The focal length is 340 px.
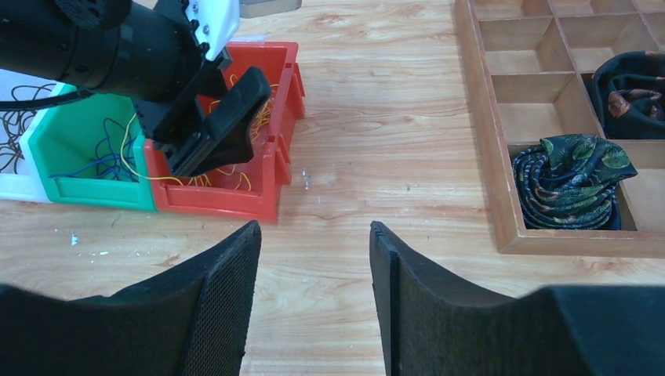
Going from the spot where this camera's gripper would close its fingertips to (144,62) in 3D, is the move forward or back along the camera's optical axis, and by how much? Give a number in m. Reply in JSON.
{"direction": "forward", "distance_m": 0.048}

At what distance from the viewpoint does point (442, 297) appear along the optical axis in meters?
0.067

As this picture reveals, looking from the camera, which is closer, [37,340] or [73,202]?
[37,340]

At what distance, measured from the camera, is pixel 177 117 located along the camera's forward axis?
0.231m

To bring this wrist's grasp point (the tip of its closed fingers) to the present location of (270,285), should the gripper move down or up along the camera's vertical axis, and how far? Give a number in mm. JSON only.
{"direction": "down", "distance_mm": 73}

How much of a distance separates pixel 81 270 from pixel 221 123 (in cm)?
24.5

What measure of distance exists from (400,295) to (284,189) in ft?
0.909

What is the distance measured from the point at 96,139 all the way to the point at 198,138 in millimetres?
231

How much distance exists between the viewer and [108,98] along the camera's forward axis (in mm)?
395

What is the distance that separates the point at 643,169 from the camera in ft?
1.054

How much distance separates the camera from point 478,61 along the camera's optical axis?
1.170 feet

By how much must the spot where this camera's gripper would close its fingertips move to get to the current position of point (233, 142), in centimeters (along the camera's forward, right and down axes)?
(12.2, -7.1, -5.4)

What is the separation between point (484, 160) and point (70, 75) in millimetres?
338

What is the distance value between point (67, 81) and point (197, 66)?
2.69 inches

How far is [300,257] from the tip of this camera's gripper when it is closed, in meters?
0.179

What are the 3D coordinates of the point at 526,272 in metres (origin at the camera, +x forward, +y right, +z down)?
(0.293, 0.173, 0.076)

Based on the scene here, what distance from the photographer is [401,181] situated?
1.140ft

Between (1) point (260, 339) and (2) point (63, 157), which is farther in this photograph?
(2) point (63, 157)

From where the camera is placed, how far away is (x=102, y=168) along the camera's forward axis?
1.267 ft

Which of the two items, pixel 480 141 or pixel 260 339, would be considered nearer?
pixel 260 339

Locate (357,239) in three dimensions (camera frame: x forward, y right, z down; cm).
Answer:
(32.3, 2.7, 5.1)

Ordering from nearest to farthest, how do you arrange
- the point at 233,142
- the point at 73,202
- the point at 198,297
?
the point at 198,297, the point at 233,142, the point at 73,202

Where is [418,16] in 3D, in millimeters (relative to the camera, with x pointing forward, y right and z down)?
(462, 123, -234)

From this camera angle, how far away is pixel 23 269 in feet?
1.128

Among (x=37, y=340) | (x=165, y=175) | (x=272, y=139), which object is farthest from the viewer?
(x=165, y=175)

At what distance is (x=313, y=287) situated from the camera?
0.306 metres

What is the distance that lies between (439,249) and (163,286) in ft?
0.902
